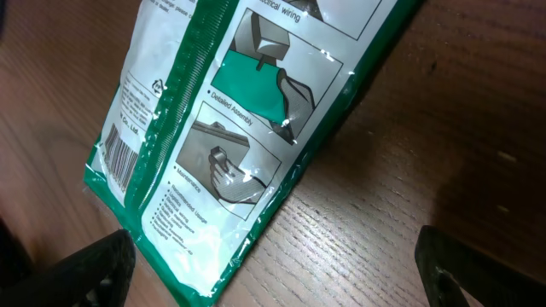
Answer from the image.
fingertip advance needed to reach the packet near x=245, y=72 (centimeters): 6
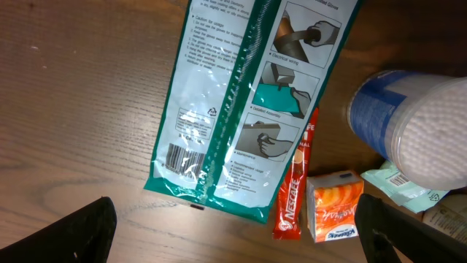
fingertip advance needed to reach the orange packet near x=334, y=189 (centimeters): 12
